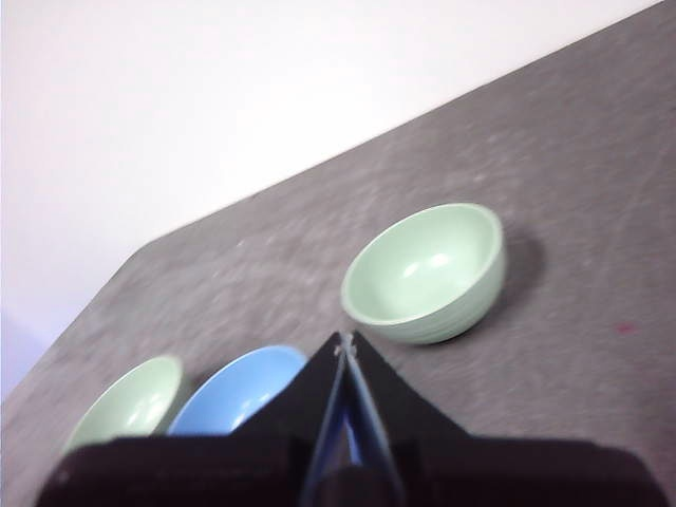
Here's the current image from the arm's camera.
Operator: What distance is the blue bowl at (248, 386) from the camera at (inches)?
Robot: It's roughly 16.0in from the lens.
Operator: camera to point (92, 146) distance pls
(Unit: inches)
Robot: Approximately 37.4in.
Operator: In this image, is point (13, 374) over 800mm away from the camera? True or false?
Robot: true
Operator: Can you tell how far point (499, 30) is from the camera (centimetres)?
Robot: Point (499, 30) sits about 66.5cm away.
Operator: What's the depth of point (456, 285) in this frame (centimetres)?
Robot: Its depth is about 40.6cm.
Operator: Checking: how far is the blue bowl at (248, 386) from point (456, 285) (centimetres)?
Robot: About 19.7cm apart.
